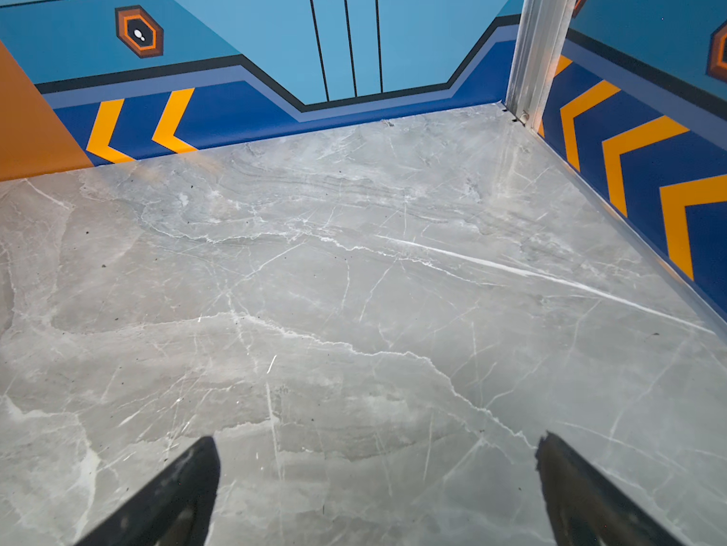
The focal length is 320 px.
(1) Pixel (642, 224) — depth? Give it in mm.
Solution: 307 mm
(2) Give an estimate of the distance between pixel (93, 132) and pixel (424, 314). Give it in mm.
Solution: 471 mm
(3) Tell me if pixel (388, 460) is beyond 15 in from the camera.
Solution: No
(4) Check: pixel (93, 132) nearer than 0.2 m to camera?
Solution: No
